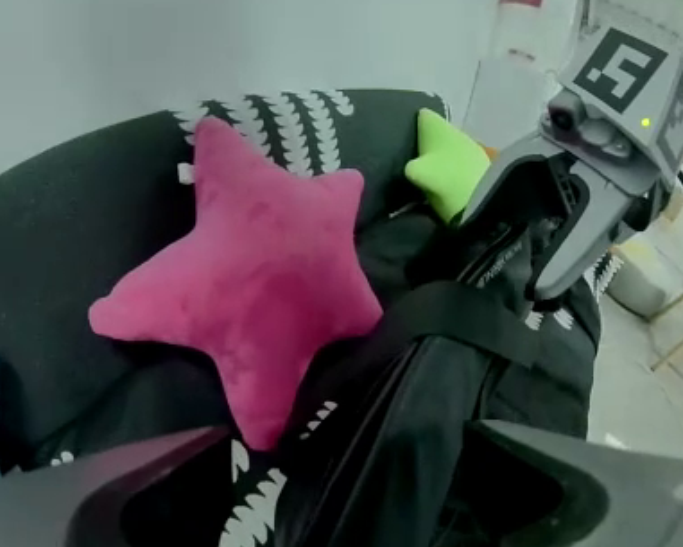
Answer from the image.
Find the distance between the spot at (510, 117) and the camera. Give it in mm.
851 millimeters

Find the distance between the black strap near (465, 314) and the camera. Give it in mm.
145 millimeters

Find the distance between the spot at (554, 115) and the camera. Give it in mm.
149 millimeters

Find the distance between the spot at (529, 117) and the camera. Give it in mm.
804 millimeters

